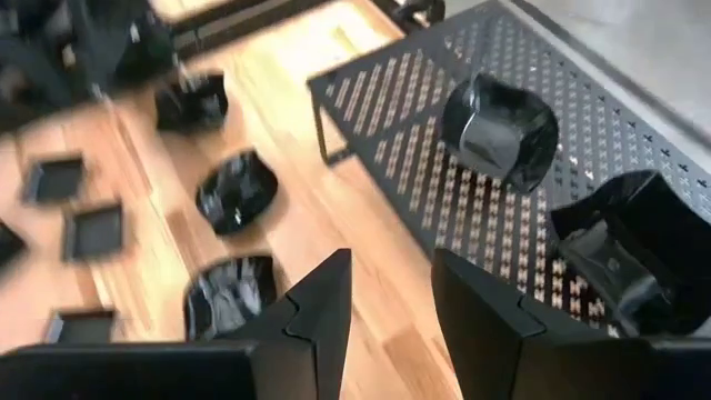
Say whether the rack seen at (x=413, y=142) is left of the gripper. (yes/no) no
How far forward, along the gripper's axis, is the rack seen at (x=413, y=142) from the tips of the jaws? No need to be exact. 0.19 m
